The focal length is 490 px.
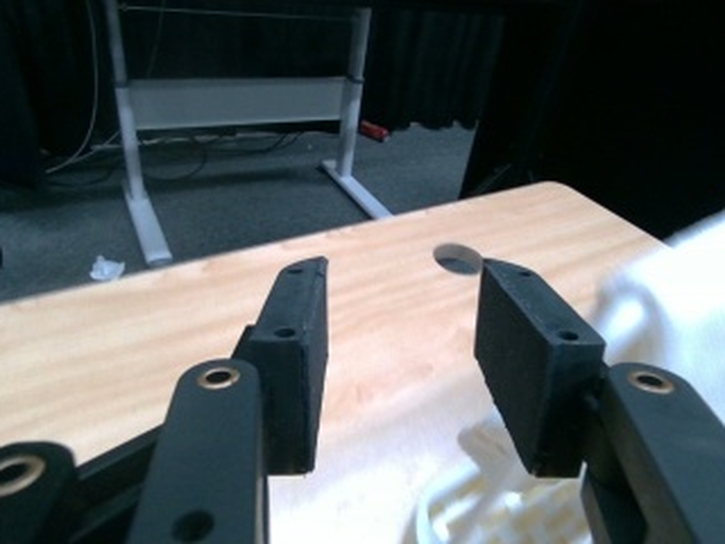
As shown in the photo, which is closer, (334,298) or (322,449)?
(322,449)

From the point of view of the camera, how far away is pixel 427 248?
1.554 feet

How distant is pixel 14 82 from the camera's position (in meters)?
1.148

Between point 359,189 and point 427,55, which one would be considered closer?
point 359,189

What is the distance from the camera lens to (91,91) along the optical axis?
1633mm

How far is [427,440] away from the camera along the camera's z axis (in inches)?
12.00

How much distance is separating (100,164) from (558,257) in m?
1.729

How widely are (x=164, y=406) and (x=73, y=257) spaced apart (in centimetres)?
123.2

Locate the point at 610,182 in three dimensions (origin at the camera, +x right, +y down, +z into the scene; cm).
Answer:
(68.7, -24.8, 136.5)

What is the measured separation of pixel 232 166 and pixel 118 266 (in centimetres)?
70.2

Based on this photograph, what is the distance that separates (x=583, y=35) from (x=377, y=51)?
103.0 centimetres

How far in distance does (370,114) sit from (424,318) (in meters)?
2.043

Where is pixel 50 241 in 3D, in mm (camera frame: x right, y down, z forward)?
(-878, -86, 1367)

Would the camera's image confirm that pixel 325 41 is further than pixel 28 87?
Yes

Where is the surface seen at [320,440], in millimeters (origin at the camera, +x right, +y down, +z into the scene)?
(-25, 101, 294)

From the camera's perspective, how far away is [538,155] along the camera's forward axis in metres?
1.460

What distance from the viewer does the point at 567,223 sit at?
553 millimetres

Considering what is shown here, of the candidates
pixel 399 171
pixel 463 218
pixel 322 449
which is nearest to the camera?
pixel 322 449

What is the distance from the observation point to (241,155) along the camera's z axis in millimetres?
1957

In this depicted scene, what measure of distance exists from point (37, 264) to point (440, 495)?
137.5 centimetres

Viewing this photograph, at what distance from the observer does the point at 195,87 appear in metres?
1.467

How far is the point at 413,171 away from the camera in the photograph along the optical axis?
2096mm

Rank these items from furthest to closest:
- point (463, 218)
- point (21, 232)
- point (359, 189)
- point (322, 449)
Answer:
point (359, 189)
point (21, 232)
point (463, 218)
point (322, 449)
